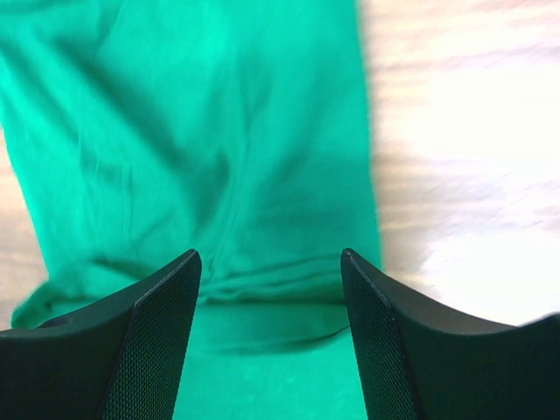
Prompt: is pixel (x=236, y=150) closer than 30 centimeters to the camera
Response: yes

Prompt: What is the distance between pixel (x=360, y=265) and pixel (x=45, y=122), measured point to point?
Response: It comes to 22.1 centimeters.

Prompt: what is distance between pixel (x=100, y=122) and pixel (x=246, y=40)
Response: approx 10.6 centimeters

Prompt: Where along the depth axis is pixel (x=45, y=122), counting from the camera?
Response: That's 22.1 centimeters.

Prompt: Roughly how far is pixel (x=130, y=22) from pixel (x=236, y=150) in the actual scene?
Response: Approximately 9.3 centimeters.

Prompt: Depth to pixel (x=100, y=122), please.
Response: Estimated at 21.1 centimeters.

Prompt: Order pixel (x=246, y=40) and pixel (x=415, y=311) by distance to the camera: which is closest?
Response: Pixel (x=415, y=311).

Prompt: Say the depth of pixel (x=130, y=22).
Response: Around 19.0 centimeters.

